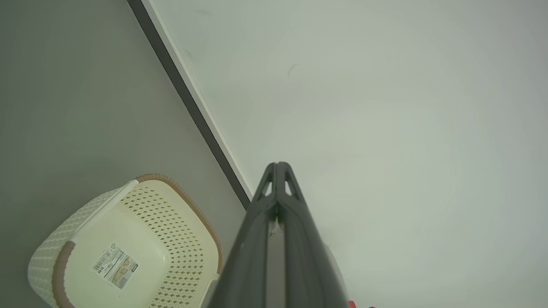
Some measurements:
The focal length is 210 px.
**Question:** Can you tell how far the spot at (x=208, y=37) is from the camera, in cm?
**Answer:** 52 cm

**Question:** Give the depth of the spot at (x=259, y=17) relative to the camera. Answer in cm.
**Answer:** 47 cm

**Question:** Depth estimate for the spot at (x=224, y=16), please. Answer in cm.
**Answer:** 49 cm

